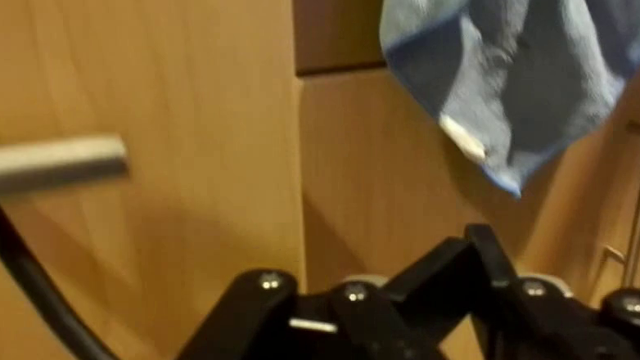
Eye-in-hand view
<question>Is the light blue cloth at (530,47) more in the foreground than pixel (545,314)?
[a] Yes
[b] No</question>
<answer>b</answer>
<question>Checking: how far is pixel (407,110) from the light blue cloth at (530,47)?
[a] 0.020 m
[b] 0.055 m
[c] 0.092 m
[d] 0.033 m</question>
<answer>c</answer>
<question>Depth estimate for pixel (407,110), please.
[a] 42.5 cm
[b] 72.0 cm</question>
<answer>a</answer>
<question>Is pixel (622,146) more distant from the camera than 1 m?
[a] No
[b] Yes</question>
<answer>a</answer>
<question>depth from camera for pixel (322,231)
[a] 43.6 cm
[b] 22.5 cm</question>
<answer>a</answer>
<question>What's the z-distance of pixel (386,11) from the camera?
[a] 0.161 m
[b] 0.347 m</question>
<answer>b</answer>
